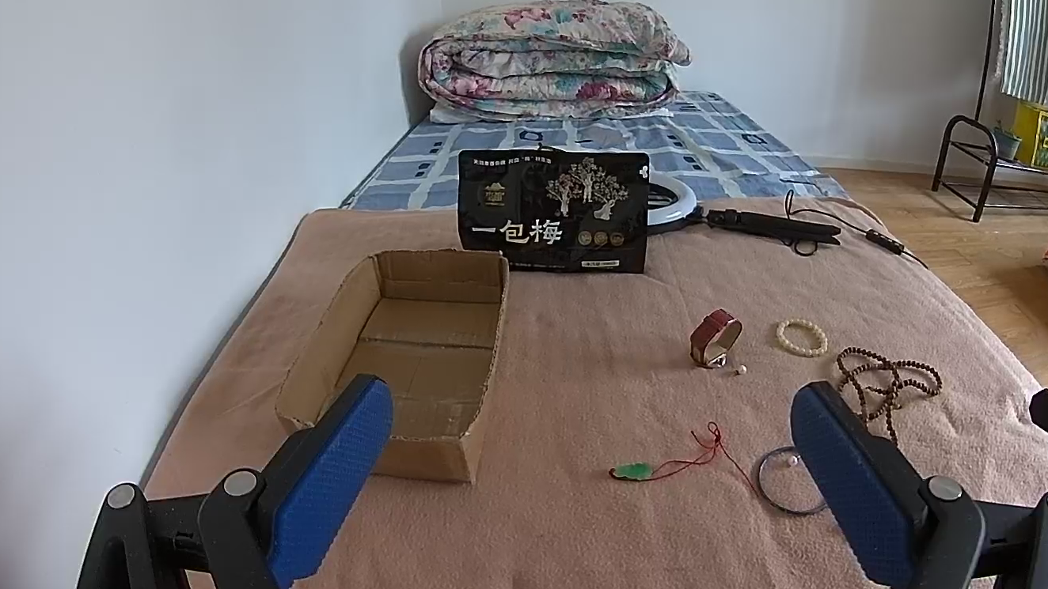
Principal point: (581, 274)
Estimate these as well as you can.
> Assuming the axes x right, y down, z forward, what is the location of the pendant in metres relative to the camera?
(0.038, 0.180, 0.354)
